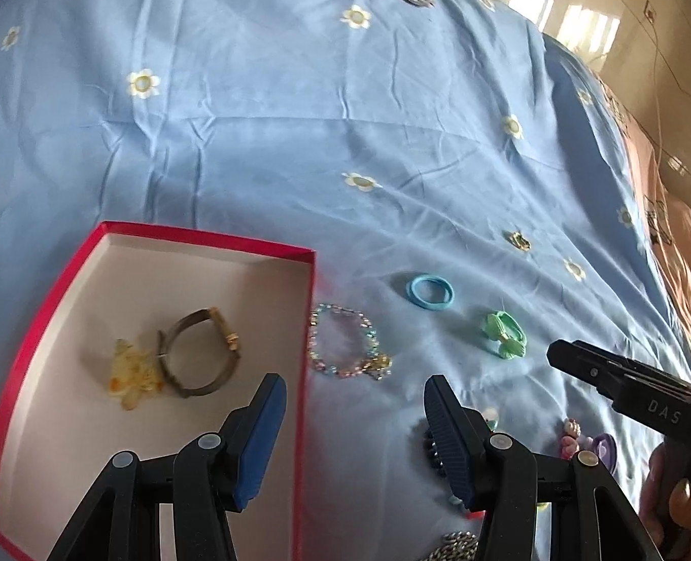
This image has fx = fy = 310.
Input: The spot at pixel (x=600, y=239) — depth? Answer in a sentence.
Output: That's 472 mm.
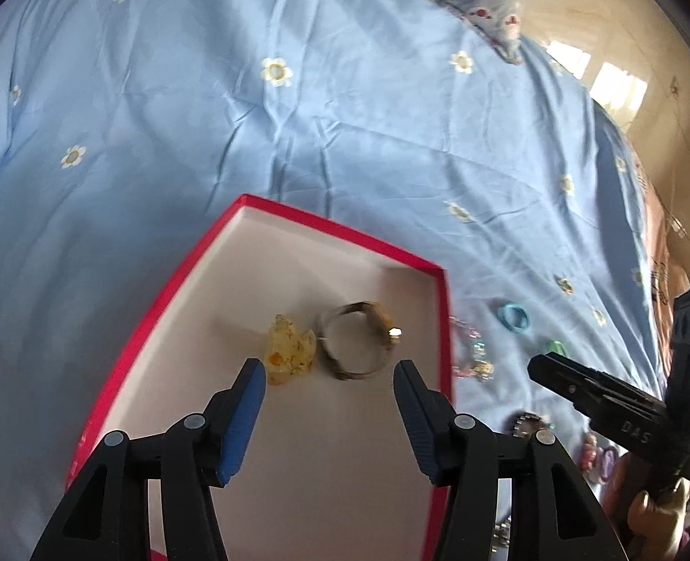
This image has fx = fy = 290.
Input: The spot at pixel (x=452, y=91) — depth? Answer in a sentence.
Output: That's 393 mm.
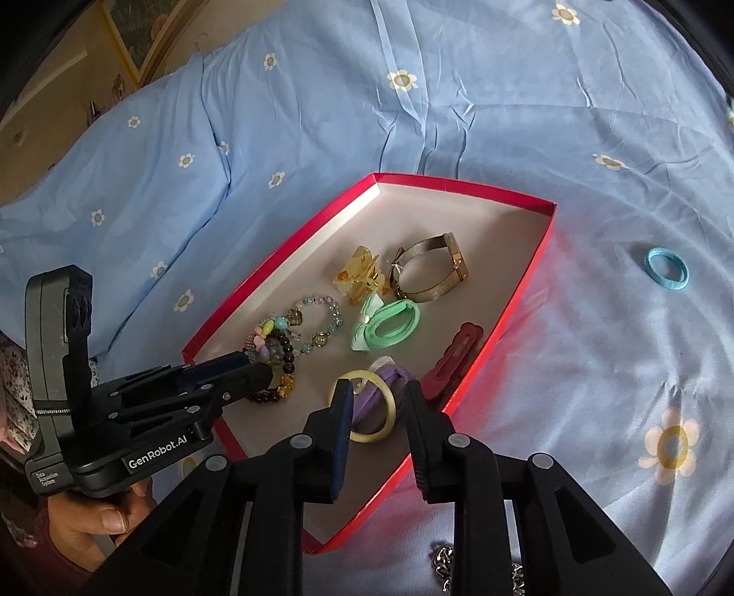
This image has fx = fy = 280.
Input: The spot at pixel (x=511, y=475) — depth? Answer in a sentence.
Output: That's 66 mm.
